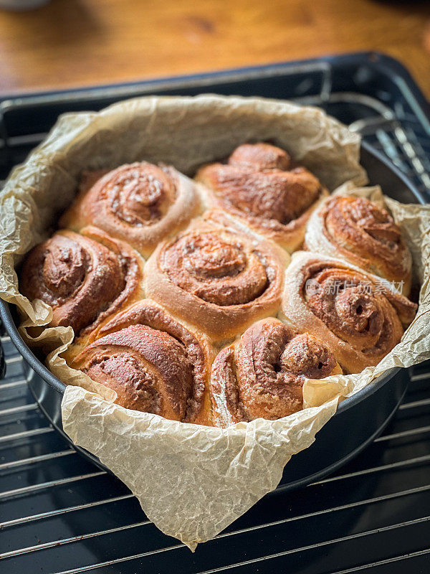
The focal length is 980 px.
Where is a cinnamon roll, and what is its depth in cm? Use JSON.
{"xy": [217, 277], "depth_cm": 58.9}
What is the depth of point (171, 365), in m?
0.544
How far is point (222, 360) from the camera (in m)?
0.555
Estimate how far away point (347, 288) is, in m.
0.583
